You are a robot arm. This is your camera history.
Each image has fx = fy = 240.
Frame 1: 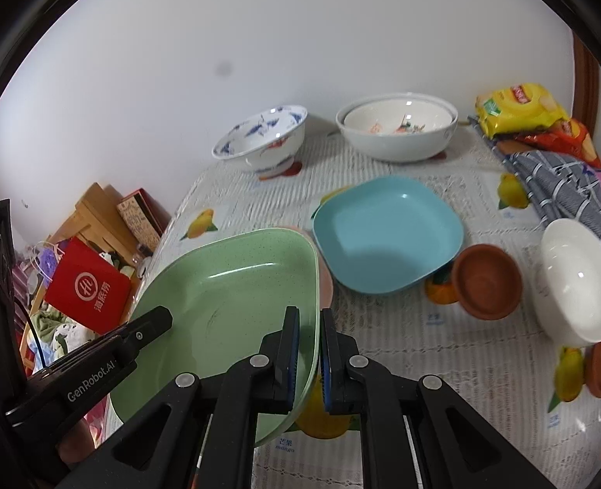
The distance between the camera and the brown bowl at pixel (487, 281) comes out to 167mm.
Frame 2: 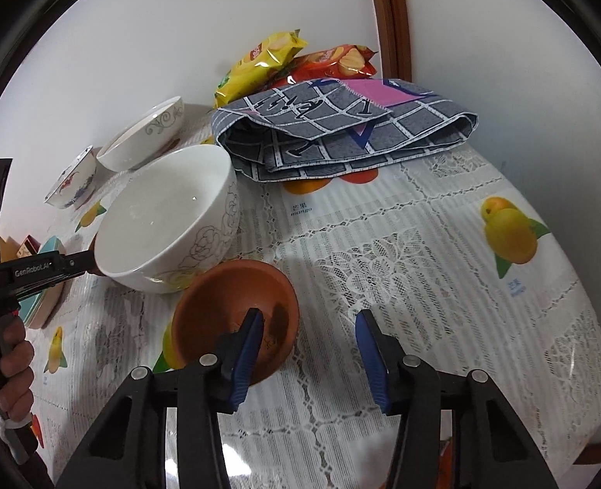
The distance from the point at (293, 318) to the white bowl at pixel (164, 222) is 152mm.
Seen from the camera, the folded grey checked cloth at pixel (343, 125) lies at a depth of 200mm.
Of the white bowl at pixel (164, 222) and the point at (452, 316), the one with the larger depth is the white bowl at pixel (164, 222).
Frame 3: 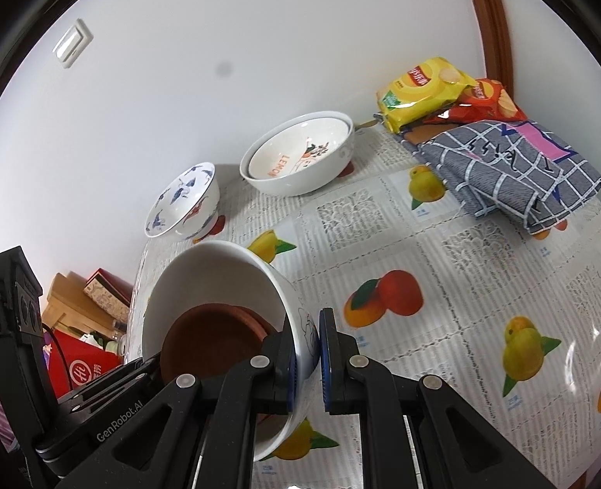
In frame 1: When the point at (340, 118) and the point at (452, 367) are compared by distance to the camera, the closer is the point at (452, 367).
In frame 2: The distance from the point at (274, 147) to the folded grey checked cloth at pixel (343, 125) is 67mm.
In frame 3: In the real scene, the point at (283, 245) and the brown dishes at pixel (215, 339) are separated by 207mm, point to point.
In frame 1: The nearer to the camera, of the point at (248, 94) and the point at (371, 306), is the point at (371, 306).
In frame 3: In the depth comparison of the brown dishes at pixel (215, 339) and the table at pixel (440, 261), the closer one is the brown dishes.
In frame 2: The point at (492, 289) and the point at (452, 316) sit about 37mm from each other.
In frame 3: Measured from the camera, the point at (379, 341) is 208mm away.
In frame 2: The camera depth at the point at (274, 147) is 204mm.
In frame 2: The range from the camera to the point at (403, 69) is 396mm.
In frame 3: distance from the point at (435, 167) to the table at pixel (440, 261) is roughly 139mm
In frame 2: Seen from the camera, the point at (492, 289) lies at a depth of 114mm.
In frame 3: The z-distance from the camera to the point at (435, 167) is 277mm.
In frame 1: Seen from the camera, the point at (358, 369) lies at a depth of 69mm.
